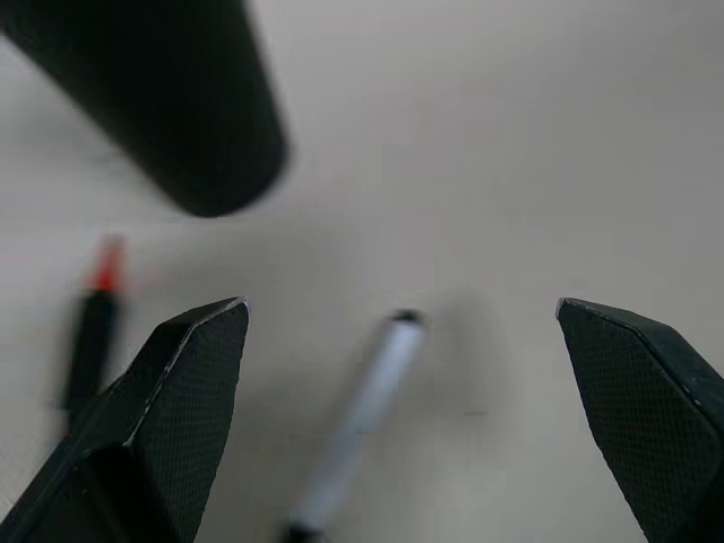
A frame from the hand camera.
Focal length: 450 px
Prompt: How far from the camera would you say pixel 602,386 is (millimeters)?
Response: 83 mm

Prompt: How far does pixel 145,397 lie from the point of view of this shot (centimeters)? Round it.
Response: 6 cm

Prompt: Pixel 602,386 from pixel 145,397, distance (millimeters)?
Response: 78 mm

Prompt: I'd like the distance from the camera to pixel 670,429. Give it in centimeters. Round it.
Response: 6 cm

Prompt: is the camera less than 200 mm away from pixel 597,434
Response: yep

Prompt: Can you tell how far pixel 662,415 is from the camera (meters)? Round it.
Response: 0.07 m

